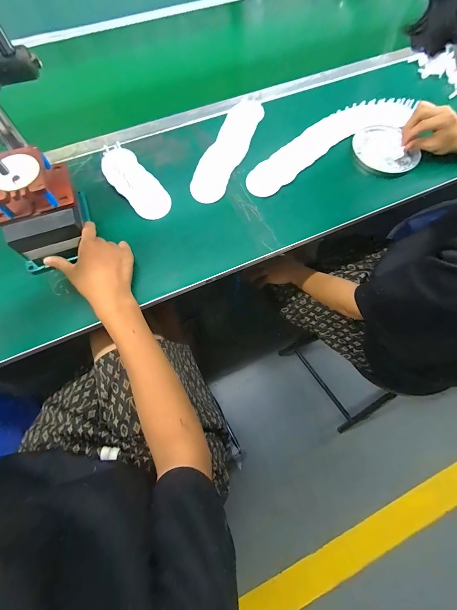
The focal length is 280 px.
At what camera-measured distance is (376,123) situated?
1.845ft

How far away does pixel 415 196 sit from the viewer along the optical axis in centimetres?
51.2

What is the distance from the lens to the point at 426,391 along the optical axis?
61.7 centimetres

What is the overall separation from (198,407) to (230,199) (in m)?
0.392

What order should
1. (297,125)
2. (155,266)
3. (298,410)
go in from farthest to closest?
(298,410)
(297,125)
(155,266)

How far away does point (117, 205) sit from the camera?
499 mm

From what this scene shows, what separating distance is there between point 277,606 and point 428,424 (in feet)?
3.031

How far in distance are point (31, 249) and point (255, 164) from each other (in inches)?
16.18

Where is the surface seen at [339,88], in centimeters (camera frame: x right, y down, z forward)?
(24.9, -48.7, 62.0)

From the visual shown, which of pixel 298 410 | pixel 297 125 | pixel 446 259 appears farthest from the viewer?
pixel 298 410

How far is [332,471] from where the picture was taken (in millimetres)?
1188

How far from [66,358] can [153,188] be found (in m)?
0.422

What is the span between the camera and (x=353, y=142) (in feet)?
1.813

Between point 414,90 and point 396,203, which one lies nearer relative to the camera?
point 396,203

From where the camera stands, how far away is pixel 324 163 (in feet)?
1.750

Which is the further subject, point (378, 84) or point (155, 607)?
point (378, 84)

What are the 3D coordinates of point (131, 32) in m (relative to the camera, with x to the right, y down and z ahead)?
(-0.259, -0.726, 0.735)

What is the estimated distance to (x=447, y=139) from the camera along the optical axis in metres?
0.496

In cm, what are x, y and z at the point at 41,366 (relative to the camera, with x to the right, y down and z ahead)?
(-40.7, 13.3, 60.0)

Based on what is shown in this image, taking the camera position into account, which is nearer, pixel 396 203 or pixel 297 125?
pixel 396 203

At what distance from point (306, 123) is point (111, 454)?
69.6 centimetres

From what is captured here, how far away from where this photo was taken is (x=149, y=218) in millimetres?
488

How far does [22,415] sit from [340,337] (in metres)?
0.698
